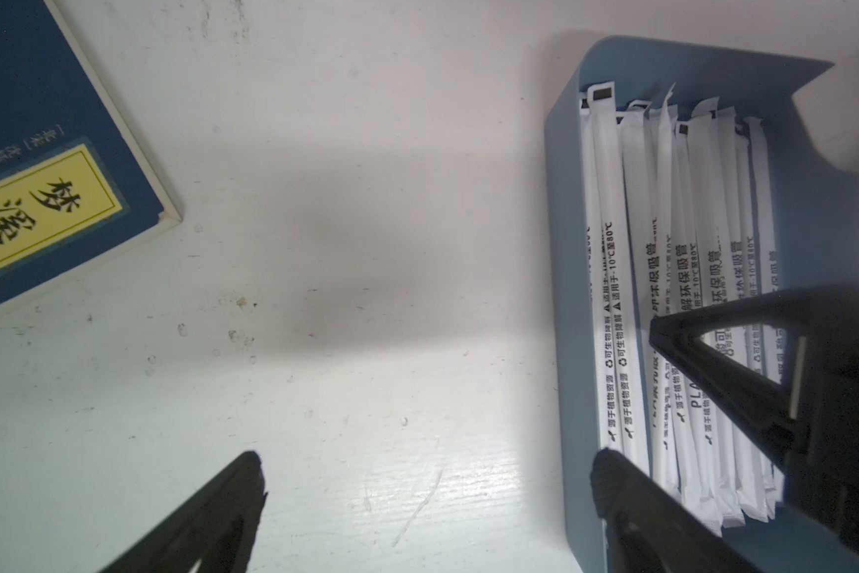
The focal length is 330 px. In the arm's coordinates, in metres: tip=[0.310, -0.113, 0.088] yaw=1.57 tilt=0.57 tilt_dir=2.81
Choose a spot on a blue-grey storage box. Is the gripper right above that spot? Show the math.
Blue-grey storage box: at (813, 251)
Spot straight below the gripper: (406, 394)
Offset right in the image ≈ 0.260 m
Offset up in the image ≈ 0.073 m
Image right, in the arm's axes = (cos(yaw), sin(yaw)) = (cos(1.57), sin(1.57)) = (0.001, 1.000)
Image up, in the arm's axes = (-sin(yaw), cos(yaw)) = (-1.000, 0.001)
Move = offset right · image right + offset up · image up = 0.260 · (0.001, 1.000) + 0.073 · (-1.000, 0.001) = (-0.073, 0.260) m
Goal = tip + move = (0.310, -0.113) + (-0.073, 0.260) = (0.237, 0.147) m
Length of the move = √((-0.073)² + 0.260²) = 0.270 m
Lined up (within 0.02 m)? 0.270 ≥ 0.02, so no
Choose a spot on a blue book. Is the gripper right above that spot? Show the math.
Blue book: at (67, 198)
Spot straight below the gripper: (406, 394)
Offset right in the image ≈ -0.144 m
Offset up in the image ≈ 0.087 m
Image right, in the arm's axes = (cos(yaw), sin(yaw)) = (cos(1.57), sin(1.57)) = (0.001, 1.000)
Image up, in the arm's axes = (-sin(yaw), cos(yaw)) = (-1.000, 0.001)
Move = offset right · image right + offset up · image up = -0.144 · (0.001, 1.000) + 0.087 · (-1.000, 0.001) = (-0.087, -0.144) m
Goal = tip + move = (0.310, -0.113) + (-0.087, -0.144) = (0.223, -0.257) m
Length of the move = √((-0.087)² + (-0.144)²) = 0.168 m
Lined up (within 0.02 m)? 0.168 ≥ 0.02, so no
